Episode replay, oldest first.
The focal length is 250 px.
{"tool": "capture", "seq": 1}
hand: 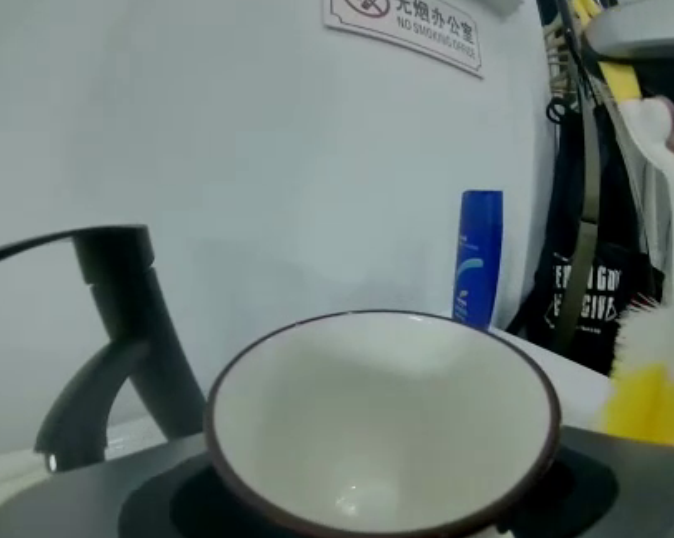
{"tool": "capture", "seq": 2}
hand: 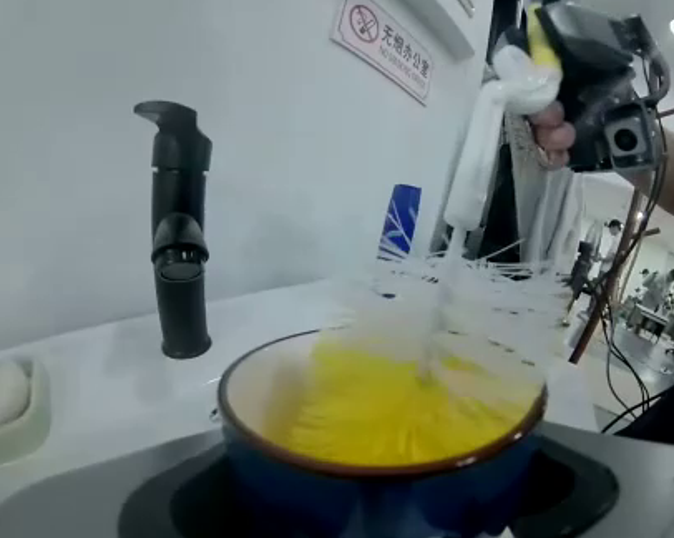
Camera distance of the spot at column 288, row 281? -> Approx. 38.2 centimetres.
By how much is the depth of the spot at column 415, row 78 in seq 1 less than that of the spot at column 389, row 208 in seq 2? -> 11.7 centimetres.
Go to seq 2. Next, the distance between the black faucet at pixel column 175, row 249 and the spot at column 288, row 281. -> Approx. 27.4 centimetres.
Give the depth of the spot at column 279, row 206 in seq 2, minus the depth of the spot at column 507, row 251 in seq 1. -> -5.1 centimetres.
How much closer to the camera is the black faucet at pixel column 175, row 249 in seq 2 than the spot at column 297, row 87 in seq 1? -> 11.5 centimetres.
